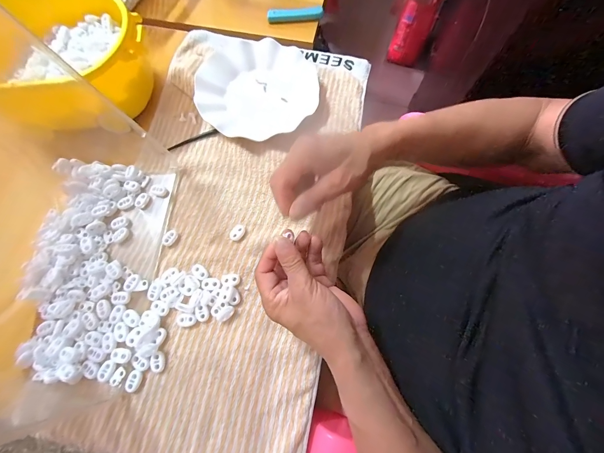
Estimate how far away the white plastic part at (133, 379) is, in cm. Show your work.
Edge pixels: (138, 370), (128, 393)
Actual size ≈ 2.8 cm
Size in the image = √((138 - 128)² + (393 - 370)²) = 25 px
Focal length ≈ 270 px
Distance from the camera = focal length · actual size / size in the image = 270 · 2.8 / 25 = 30.2 cm
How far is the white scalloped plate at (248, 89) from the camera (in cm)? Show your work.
Edge pixels: (194, 89), (319, 89)
Actual size ≈ 19.5 cm
Size in the image = 319 - 194 = 125 px
Distance from the camera = focal length · actual size / size in the image = 270 · 19.5 / 125 = 42.1 cm
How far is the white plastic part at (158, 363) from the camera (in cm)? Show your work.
Edge pixels: (157, 350), (157, 373)
Actual size ≈ 2.6 cm
Size in the image = 373 - 350 = 23 px
Distance from the camera = focal length · actual size / size in the image = 270 · 2.6 / 23 = 30.5 cm
